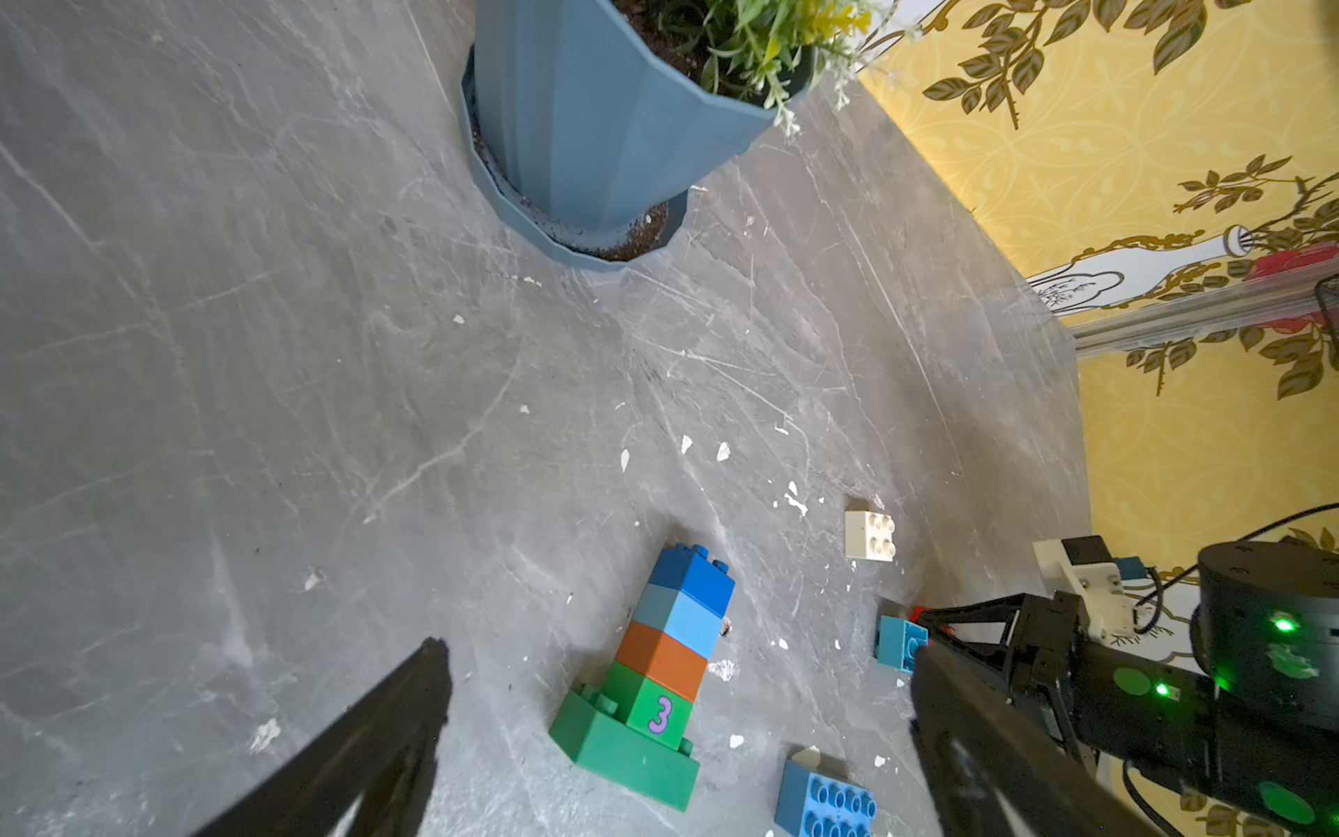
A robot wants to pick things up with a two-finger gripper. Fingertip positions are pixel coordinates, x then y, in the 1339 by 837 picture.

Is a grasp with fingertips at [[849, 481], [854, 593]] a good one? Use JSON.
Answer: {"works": true}

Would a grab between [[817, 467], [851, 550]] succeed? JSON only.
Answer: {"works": false, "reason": "finger_hits_object"}

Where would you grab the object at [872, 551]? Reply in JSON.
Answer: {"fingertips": [[845, 497], [879, 575]]}

